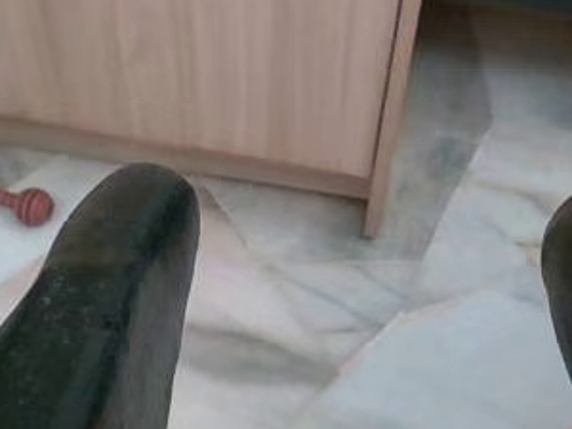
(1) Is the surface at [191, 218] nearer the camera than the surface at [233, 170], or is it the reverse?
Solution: surface at [191, 218]
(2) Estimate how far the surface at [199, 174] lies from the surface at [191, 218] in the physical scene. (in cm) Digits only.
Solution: 78.7
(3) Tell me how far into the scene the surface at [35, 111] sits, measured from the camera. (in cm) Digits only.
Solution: 82.0
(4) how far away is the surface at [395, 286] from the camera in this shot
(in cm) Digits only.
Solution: 80.9
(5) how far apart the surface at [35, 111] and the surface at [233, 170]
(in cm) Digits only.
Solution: 21.6
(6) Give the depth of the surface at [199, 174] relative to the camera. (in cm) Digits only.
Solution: 88.5
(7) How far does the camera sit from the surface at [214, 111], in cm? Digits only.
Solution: 77.2
